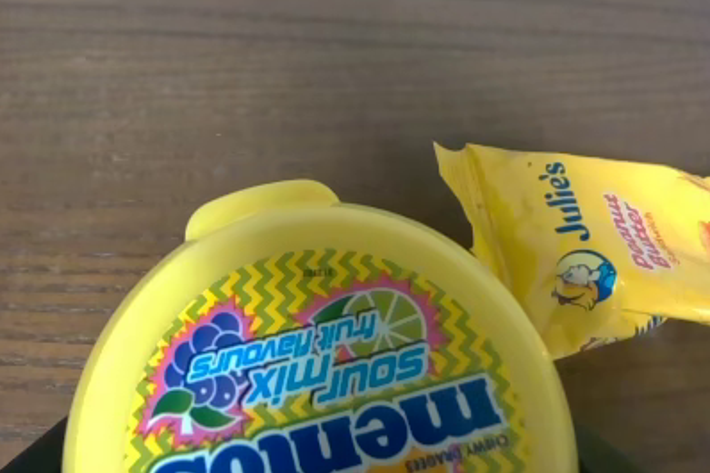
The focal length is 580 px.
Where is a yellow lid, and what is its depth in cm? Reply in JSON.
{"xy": [320, 395], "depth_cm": 6.8}
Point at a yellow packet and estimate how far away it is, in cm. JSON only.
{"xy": [625, 245], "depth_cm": 13.2}
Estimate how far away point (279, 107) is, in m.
0.191
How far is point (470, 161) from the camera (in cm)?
15.6
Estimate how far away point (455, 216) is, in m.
0.175
